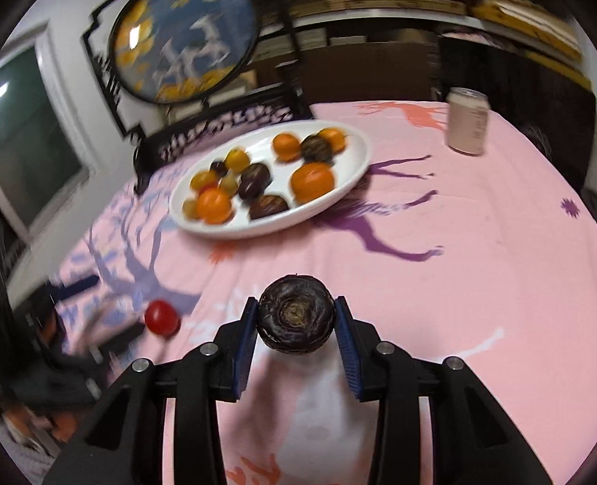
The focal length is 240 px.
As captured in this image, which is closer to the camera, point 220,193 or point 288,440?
point 288,440

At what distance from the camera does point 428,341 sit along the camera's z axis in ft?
0.425

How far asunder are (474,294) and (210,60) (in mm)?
507

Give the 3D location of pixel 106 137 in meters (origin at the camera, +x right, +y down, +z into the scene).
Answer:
(-1.048, -0.578, 0.894)

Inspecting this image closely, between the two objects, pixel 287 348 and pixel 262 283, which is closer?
pixel 287 348

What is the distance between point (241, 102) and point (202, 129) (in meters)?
0.098

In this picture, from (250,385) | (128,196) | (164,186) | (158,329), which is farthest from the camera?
(128,196)

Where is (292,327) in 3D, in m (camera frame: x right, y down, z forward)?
(-0.003, 0.038, 0.102)

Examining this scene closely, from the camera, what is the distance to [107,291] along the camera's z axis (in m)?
0.230

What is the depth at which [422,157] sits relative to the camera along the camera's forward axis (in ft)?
0.880

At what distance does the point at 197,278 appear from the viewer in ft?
0.695

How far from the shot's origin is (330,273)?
0.184 m

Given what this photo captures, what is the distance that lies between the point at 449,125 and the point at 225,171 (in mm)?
330

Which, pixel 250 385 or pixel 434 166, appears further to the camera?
pixel 434 166

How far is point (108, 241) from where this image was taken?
318 millimetres

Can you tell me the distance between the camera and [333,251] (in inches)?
7.83

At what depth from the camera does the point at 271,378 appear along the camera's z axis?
13.8 centimetres

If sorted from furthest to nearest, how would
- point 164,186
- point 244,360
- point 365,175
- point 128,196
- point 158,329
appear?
point 128,196 → point 164,186 → point 365,175 → point 158,329 → point 244,360

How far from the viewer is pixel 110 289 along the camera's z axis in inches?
9.03

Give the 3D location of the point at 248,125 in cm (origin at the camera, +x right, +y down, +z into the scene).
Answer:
(-10.1, -23.3, 43.1)

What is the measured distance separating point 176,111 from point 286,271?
144.6 cm

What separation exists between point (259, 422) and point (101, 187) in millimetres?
1384

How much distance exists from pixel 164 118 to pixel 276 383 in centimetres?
162.7
